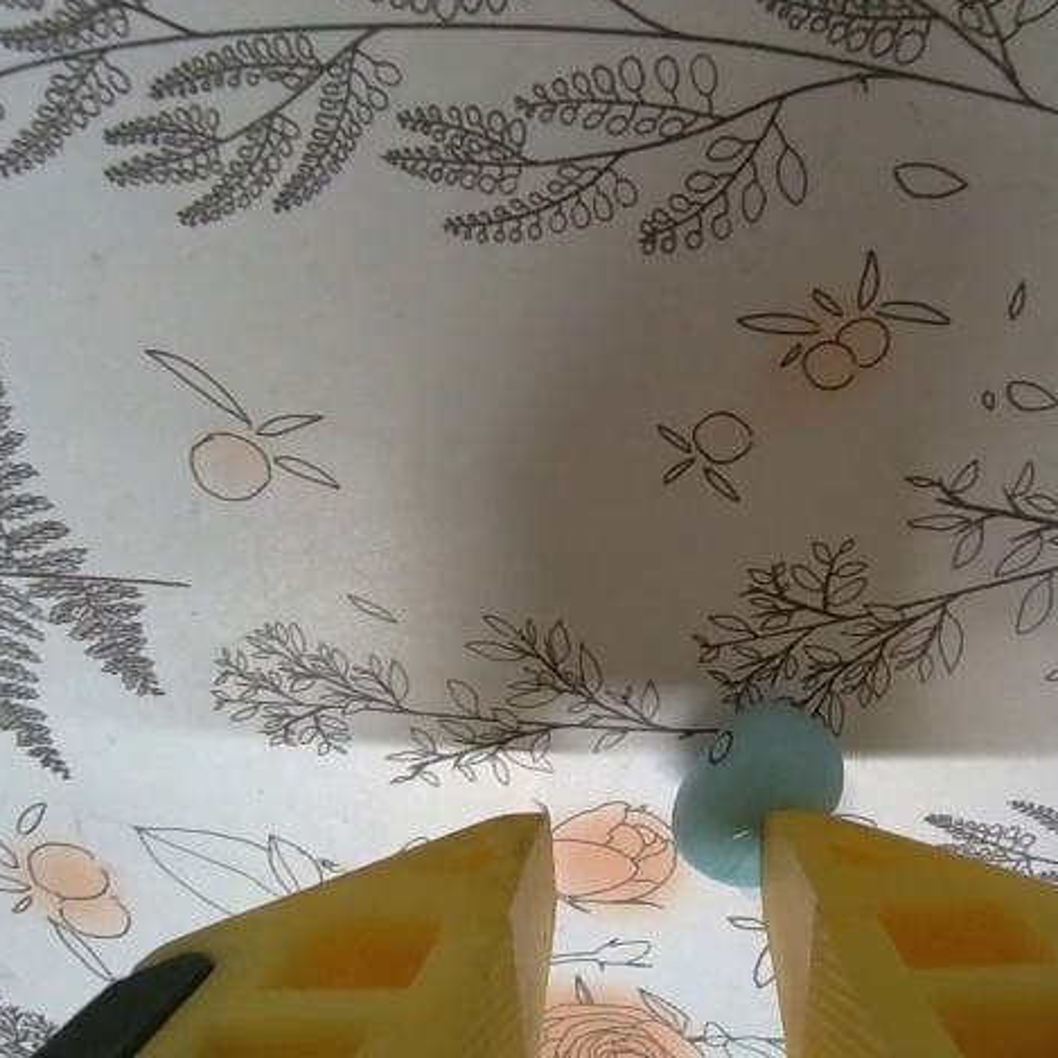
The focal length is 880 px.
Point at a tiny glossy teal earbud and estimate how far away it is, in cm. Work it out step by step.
Pixel: (774, 759)
Edge pixels: (686, 860), (822, 725)
Apparent size = √((822 − 686)² + (860 − 725)²) = 192 px
Physical size ≈ 2.3 cm
Distance from the camera = focal length × physical size ÷ apparent size = 880 × 2.3 ÷ 192 = 10.5 cm
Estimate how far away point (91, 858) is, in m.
0.116
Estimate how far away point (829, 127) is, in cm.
7.9
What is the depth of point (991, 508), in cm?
9.2
